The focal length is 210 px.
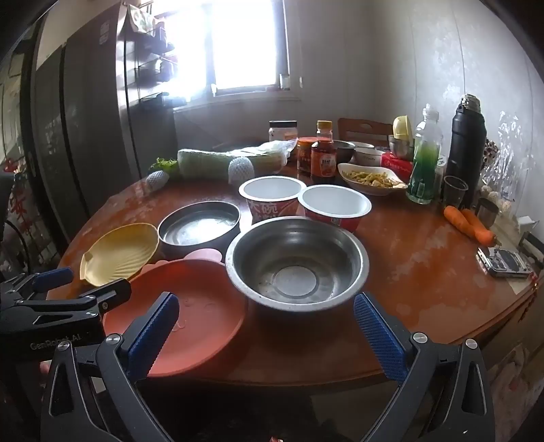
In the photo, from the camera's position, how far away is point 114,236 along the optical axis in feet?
0.960

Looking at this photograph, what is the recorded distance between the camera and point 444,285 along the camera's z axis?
0.198 meters

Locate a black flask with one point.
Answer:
(466, 146)

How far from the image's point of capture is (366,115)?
4.203 ft

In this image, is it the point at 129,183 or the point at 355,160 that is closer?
the point at 355,160

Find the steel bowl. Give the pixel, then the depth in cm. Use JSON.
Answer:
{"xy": [296, 258], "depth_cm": 26.0}

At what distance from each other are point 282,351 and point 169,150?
1.440 m

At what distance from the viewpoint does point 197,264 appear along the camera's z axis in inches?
8.85

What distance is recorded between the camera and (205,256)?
0.769ft

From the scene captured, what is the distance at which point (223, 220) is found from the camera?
0.353 meters

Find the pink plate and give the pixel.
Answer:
(184, 313)

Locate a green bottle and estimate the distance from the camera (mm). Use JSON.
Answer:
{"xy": [425, 160], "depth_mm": 340}

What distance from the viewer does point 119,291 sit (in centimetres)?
12.5

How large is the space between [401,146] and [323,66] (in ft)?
3.761

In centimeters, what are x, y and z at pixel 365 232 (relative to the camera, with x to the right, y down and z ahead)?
(15.4, 0.0, 31.0)

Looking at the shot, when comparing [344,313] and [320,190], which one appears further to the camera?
[320,190]

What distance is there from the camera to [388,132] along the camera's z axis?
1134 millimetres

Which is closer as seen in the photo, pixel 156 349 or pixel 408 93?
pixel 156 349

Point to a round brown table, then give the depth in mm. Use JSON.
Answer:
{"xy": [425, 272], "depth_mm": 224}

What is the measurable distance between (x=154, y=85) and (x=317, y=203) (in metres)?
1.285

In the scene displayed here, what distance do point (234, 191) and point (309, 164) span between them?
20.7 cm

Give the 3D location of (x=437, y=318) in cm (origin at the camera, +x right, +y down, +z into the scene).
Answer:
(19.1, 9.7, 16.3)
